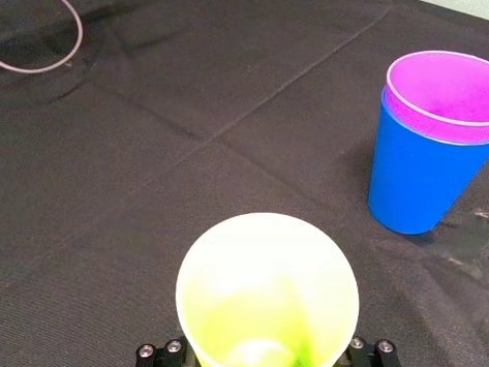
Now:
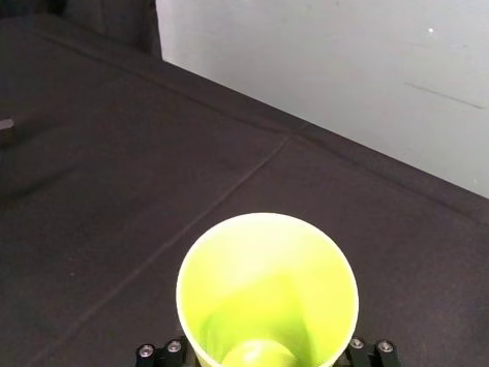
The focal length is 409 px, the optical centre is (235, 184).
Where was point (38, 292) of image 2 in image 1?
[181, 109]
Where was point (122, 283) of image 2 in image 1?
[257, 105]
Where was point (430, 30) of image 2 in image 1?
out of view
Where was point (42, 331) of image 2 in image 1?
[193, 135]
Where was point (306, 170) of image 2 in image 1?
[415, 30]
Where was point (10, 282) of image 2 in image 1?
[154, 103]
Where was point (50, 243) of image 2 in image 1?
[182, 78]
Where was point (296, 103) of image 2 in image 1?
hidden
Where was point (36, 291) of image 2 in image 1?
[179, 109]
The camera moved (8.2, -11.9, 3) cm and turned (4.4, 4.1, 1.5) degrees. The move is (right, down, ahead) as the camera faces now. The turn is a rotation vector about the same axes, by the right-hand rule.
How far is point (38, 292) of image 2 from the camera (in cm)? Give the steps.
Match in image 1: (181, 109)
Lens distortion: small
With the camera's turn undone = (181, 109) rotated by (-4.4, -4.1, -1.5) degrees = (150, 142)
Shift in y = 142 - 292 = -150 px
Pixels from centre = 142 - 184 = -42 px
Depth = (focal length × move down - pixels from centre × move ahead) / shift = (409 × (-11.9) - (-42) × 3) / (-150) = (-4867.1 - (-126)) / (-150) = -4741.1 / (-150) = 31.6 cm
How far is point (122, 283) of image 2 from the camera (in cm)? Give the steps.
Match in image 1: (257, 105)
Lens distortion: small
With the camera's turn undone = (257, 105) rotated by (-4.4, -4.1, -1.5) degrees = (226, 137)
Shift in y = 137 - 283 = -146 px
Pixels from centre = 137 - 184 = -47 px
Depth = (focal length × move down - pixels from centre × move ahead) / shift = (409 × (-11.9) - (-47) × 3) / (-146) = (-4867.1 - (-141)) / (-146) = -4726.1 / (-146) = 32.4 cm
